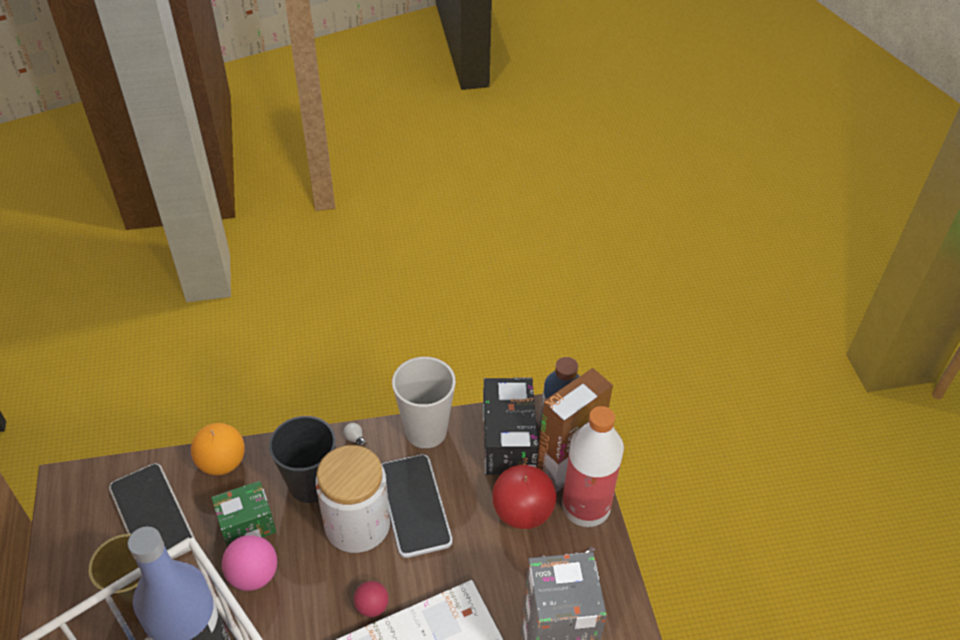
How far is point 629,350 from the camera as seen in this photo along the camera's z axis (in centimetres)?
274.0

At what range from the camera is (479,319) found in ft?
9.210

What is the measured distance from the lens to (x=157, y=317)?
2794 mm

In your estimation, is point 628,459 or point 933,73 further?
point 933,73

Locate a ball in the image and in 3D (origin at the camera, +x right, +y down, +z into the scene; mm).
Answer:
[371,599], at (-131, 337, 1198)

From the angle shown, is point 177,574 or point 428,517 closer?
point 177,574

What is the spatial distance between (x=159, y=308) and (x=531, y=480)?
1842mm

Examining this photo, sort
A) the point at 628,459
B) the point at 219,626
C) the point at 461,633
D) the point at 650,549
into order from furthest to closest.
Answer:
1. the point at 628,459
2. the point at 650,549
3. the point at 461,633
4. the point at 219,626

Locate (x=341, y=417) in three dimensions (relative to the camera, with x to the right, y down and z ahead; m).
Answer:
(-0.359, 0.253, 2.576)

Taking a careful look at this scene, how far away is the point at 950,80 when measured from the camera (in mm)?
3521

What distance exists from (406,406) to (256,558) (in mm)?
268

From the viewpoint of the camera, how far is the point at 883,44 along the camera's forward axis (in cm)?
373.4

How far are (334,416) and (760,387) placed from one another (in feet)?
3.718

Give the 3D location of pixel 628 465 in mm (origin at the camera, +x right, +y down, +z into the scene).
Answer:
(372, 365, 2492)

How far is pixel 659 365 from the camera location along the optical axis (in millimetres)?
2707

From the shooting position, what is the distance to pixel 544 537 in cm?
130.2

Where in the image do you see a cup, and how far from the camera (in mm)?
(424, 390), 1392 mm

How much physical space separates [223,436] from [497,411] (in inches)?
14.47

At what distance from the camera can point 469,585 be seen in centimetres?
122.3
